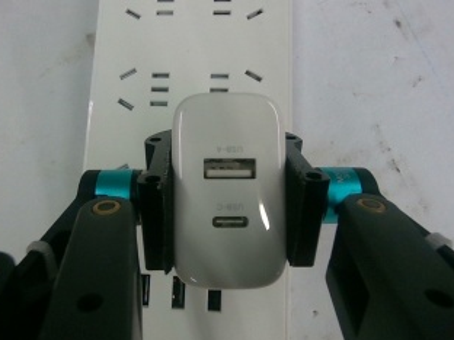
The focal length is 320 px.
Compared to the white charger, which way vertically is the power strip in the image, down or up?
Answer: up
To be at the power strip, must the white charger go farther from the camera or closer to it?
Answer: farther
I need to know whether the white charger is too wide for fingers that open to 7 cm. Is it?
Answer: no
